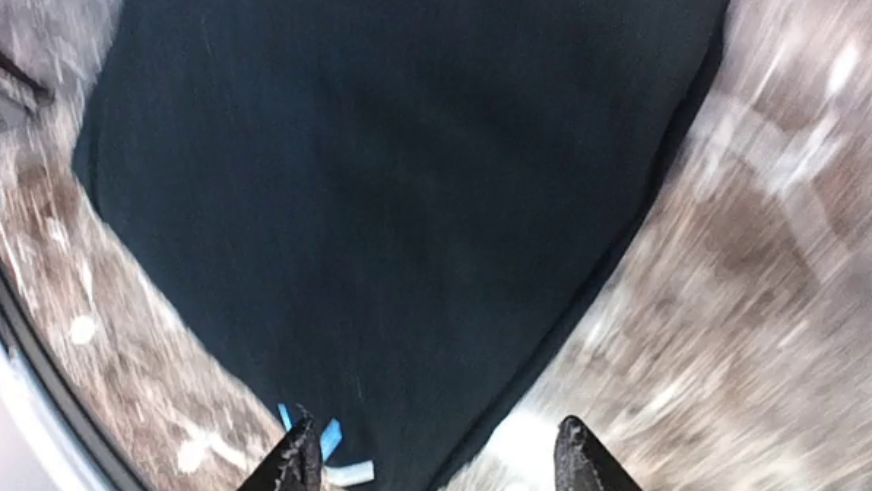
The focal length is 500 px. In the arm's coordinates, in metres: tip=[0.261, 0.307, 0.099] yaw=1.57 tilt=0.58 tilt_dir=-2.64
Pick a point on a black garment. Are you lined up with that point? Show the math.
Black garment: at (380, 139)
Spot straight below the gripper: (508, 346)
Gap right in the image: about -0.048 m
Gap up in the image: about 0.076 m
Image right, in the arm's axes = (cos(yaw), sin(yaw)) = (cos(1.57), sin(1.57)) = (0.001, 1.000)
Image up, in the arm's axes = (-sin(yaw), cos(yaw)) = (-1.000, 0.001)
Move = gap right * image right + gap up * image up = -0.048 * (0.001, 1.000) + 0.076 * (-1.000, 0.001) = (-0.076, -0.048) m
Goal = tip + move = (0.261, 0.307) + (-0.076, -0.048) = (0.185, 0.259) m
Distance to move = sqrt((-0.076)^2 + (-0.048)^2) = 0.090 m
Lined up (within 0.02 m)? 0.090 >= 0.02, so no
